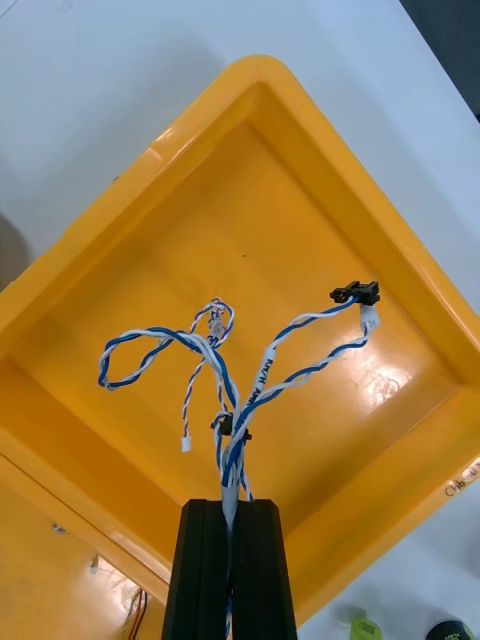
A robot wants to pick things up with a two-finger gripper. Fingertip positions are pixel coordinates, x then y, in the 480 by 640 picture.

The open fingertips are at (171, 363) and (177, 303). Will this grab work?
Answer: Yes

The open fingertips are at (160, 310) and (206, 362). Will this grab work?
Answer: No

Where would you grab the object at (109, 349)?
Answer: [[166, 352], [171, 314]]

